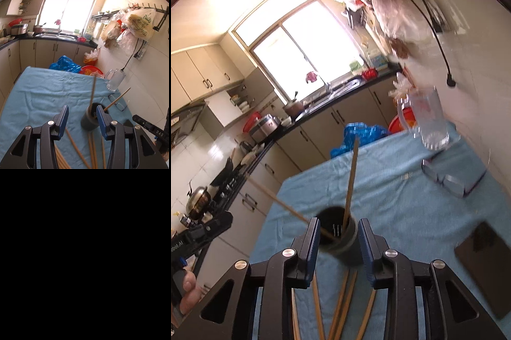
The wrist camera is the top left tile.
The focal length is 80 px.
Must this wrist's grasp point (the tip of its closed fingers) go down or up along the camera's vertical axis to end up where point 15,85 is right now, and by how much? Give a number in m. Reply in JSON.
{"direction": "up", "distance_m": 0.034}

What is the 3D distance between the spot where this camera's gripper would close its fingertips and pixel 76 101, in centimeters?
26.6

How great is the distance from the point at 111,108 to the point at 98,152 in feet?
0.833

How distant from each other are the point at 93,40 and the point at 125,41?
109.6 centimetres

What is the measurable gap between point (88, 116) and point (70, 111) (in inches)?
4.64

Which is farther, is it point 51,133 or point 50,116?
point 50,116

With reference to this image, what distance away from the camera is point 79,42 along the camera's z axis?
1229 mm

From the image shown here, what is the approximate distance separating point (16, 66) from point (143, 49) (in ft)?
5.952

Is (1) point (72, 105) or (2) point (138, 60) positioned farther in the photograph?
(2) point (138, 60)

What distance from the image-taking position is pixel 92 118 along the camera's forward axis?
0.773 feet

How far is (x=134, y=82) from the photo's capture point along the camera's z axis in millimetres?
588

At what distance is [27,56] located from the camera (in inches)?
44.58

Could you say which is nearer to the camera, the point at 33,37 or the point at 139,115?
the point at 139,115

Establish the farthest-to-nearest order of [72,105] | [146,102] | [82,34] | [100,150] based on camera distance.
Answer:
1. [82,34]
2. [146,102]
3. [72,105]
4. [100,150]

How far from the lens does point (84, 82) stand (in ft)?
1.737

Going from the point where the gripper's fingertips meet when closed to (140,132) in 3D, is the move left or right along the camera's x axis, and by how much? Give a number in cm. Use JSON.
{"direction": "right", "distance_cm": 6.2}

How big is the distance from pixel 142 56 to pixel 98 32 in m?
1.068

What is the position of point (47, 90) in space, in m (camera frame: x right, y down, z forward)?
(-0.186, 0.031, 0.375)

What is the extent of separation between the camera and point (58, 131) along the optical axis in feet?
0.224

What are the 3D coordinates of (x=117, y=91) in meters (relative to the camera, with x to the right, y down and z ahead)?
(0.253, 0.053, 0.573)

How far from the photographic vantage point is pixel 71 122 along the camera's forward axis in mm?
292

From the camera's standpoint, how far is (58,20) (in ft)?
3.628

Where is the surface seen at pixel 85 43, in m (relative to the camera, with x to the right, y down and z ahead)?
(0.022, -0.729, 1.290)

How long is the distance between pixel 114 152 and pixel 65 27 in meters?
2.003

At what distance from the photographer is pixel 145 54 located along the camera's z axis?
47.0cm

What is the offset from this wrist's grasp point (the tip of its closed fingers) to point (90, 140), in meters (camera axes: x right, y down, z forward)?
(0.028, 0.178, 0.122)

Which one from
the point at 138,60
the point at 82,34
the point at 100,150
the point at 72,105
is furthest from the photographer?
the point at 82,34
